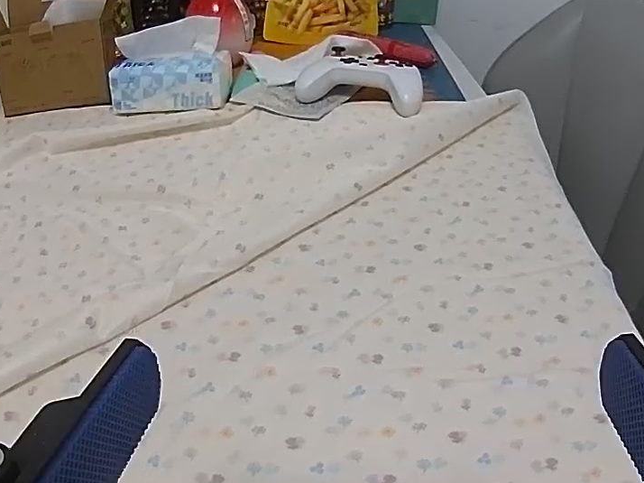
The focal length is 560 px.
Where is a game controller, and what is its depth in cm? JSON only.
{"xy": [389, 75], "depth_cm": 64.9}
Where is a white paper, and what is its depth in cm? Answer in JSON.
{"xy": [194, 34], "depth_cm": 61.9}
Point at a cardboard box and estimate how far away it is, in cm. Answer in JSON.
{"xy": [49, 67], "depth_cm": 60.2}
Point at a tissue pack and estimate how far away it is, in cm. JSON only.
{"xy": [194, 79], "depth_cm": 60.5}
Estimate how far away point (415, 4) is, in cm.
101.3
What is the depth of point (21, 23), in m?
0.625
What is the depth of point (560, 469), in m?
0.265
